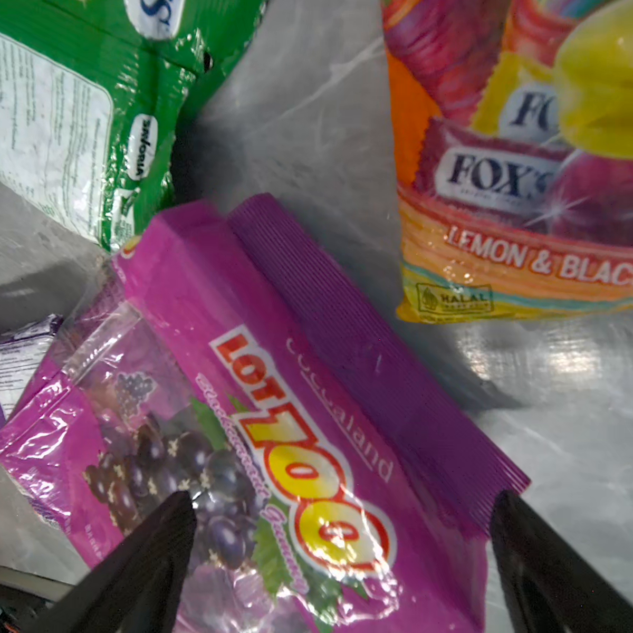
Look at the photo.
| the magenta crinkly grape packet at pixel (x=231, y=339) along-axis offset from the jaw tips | 2.4 centimetres |
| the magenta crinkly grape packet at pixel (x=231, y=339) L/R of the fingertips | left |
